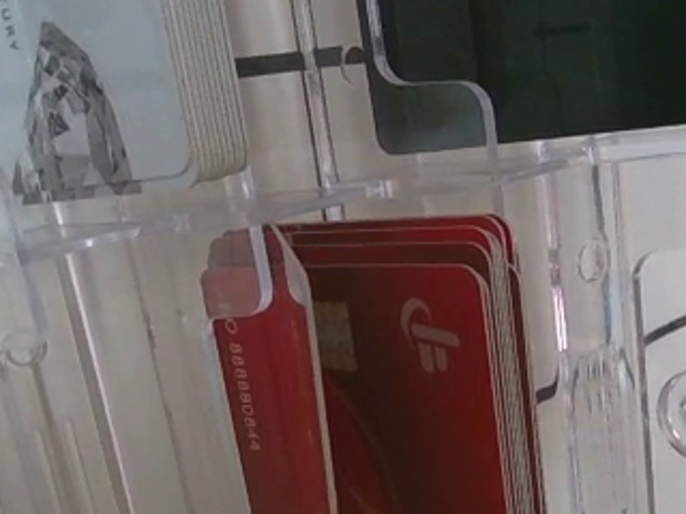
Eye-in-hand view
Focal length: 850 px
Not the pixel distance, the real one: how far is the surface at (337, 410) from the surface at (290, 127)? about 0.078 m
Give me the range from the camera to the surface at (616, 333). about 0.264 m
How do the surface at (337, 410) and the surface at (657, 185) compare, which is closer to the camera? the surface at (337, 410)
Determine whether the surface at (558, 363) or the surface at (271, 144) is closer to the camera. the surface at (271, 144)
